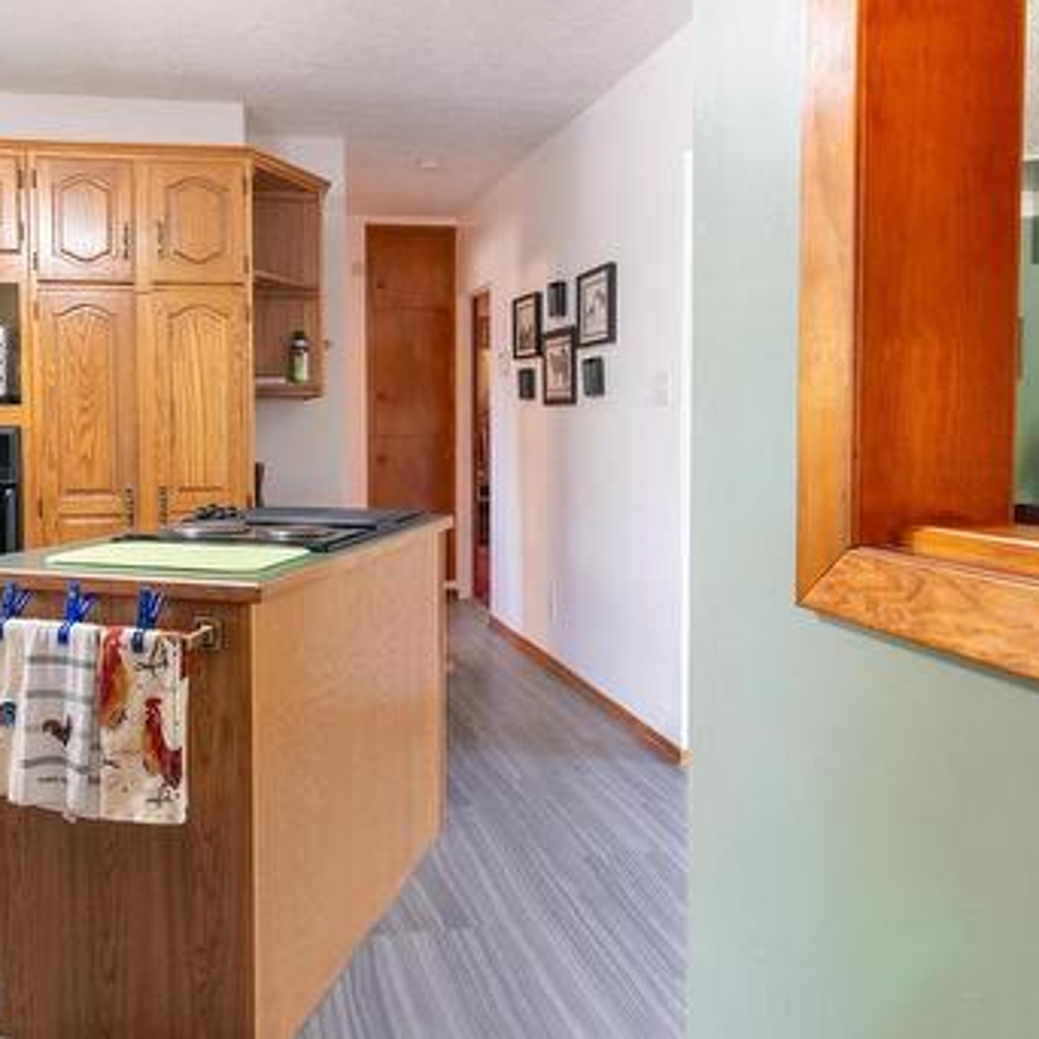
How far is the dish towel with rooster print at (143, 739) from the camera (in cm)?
154.6
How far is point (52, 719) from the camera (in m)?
1.58
